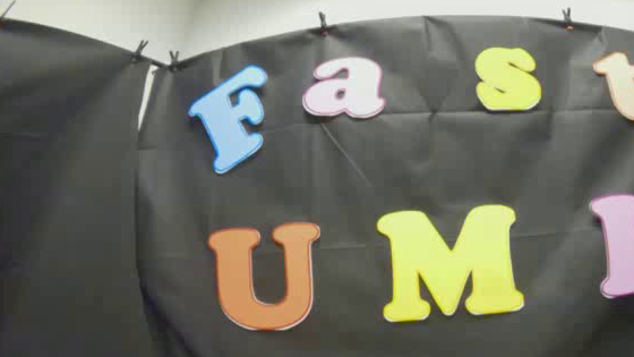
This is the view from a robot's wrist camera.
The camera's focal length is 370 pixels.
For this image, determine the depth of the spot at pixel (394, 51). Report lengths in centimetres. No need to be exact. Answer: about 117 centimetres
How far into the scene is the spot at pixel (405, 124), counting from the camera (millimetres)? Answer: about 1046 millimetres
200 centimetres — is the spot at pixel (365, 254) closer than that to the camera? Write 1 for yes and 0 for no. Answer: 1
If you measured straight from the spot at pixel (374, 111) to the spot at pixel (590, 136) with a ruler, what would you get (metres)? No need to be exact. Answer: about 0.67 metres
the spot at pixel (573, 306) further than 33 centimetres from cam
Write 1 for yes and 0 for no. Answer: 1
